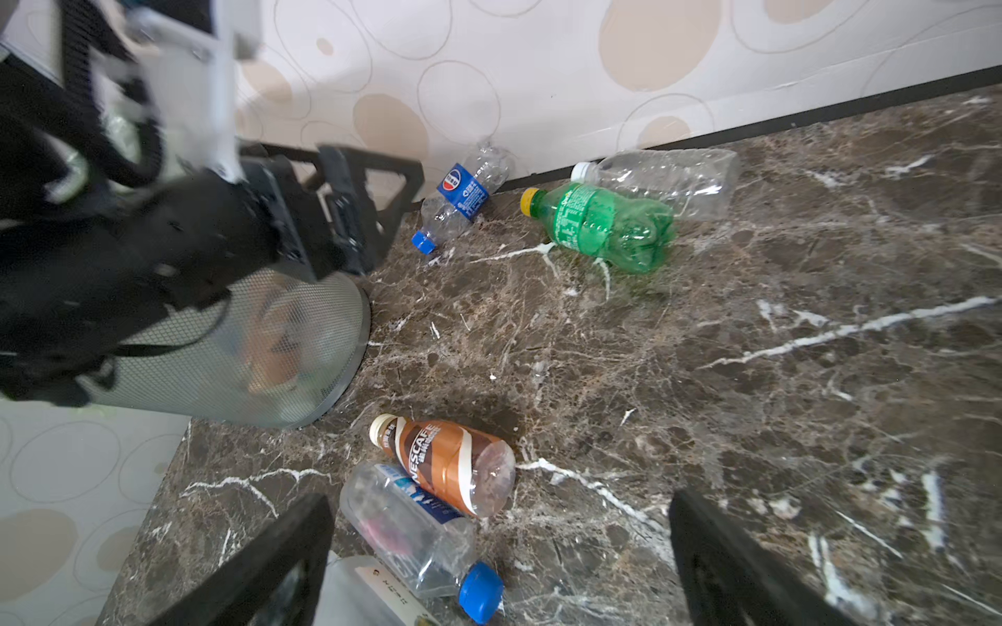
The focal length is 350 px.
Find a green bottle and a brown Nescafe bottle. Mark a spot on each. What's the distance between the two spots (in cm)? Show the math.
Green bottle: at (596, 223), depth ≈ 32.1 cm
Brown Nescafe bottle: at (461, 464), depth ≈ 27.1 cm
Gap across the image ≈ 22.0 cm
Depth gap = 32.1 − 27.1 = 5.0 cm
Straight-line distance = √(gap across the image² + depth gap²) = √(22.0² + 5.0²) = 22.6 cm
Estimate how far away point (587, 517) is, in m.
0.278
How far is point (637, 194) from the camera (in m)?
0.341
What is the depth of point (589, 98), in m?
0.396
